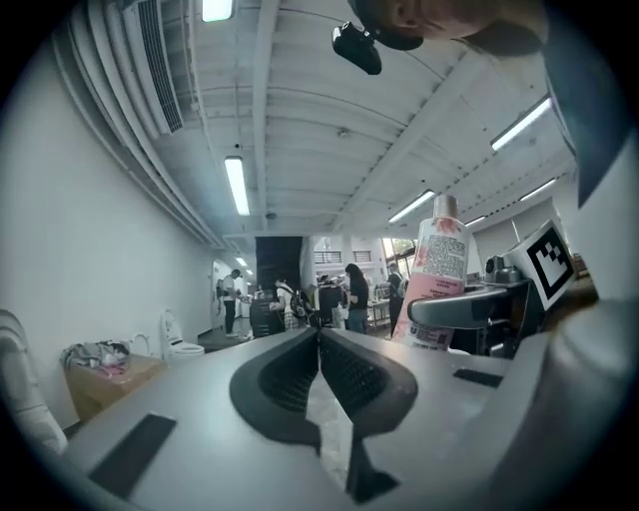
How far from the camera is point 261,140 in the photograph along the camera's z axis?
1.394 metres

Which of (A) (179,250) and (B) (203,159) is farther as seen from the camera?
(A) (179,250)

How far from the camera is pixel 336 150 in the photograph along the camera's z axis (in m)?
1.861

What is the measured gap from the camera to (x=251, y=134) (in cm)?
144.4

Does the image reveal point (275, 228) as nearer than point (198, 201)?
No

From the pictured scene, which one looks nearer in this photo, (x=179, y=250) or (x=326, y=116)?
(x=326, y=116)

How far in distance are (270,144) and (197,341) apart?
13.937 ft

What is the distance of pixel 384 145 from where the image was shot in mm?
1772

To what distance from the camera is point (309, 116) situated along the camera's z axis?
4.403ft

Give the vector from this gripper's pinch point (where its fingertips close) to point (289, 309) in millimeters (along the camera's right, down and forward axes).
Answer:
(-472, 815, 2243)

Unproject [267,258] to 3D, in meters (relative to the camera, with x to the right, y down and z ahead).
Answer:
(-1.596, 0.077, 4.632)

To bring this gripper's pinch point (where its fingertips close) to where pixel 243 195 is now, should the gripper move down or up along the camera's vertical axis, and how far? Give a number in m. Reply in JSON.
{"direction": "up", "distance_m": 0.948}

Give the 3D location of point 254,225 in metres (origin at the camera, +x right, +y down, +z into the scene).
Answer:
(-1.613, -0.803, 3.630)

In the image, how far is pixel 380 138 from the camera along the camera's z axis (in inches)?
65.53

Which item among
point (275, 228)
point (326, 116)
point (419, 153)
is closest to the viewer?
point (326, 116)

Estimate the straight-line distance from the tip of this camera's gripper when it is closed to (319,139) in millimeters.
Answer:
2217

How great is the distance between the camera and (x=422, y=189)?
8.964 feet

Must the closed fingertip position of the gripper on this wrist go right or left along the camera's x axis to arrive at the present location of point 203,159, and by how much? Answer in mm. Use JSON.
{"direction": "left", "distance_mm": 1596}

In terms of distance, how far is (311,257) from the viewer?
13.680 feet

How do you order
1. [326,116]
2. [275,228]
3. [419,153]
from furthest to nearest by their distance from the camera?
[275,228], [419,153], [326,116]

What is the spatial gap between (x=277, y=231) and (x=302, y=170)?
184.1 centimetres

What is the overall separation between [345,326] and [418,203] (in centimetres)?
295.3

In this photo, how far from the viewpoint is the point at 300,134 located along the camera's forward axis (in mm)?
1564

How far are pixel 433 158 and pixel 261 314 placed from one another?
15.413 feet

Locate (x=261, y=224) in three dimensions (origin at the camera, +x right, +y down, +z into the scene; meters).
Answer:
(-1.420, -0.819, 3.619)

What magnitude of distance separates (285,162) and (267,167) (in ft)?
0.939

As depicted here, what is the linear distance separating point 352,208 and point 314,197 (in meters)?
0.853
